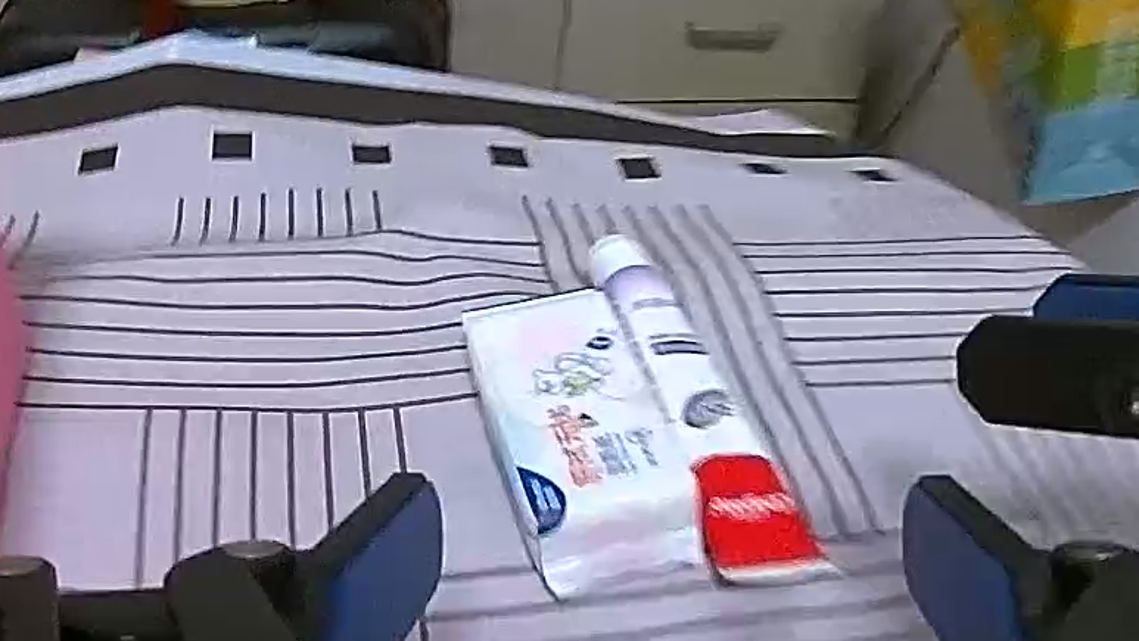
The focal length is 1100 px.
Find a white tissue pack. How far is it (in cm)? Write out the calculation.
Position in the image: (596, 470)
Edges: (504, 471), (664, 416)
Apparent size = sqrt((664 - 504)^2 + (471 - 416)^2) = 169 px
Actual size: about 4.5 cm
Distance = focal length * actual size / apparent size = 1100 * 4.5 / 169 = 29.3 cm
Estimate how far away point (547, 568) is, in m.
0.259
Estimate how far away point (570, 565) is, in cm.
26.0
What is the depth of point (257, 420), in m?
0.292
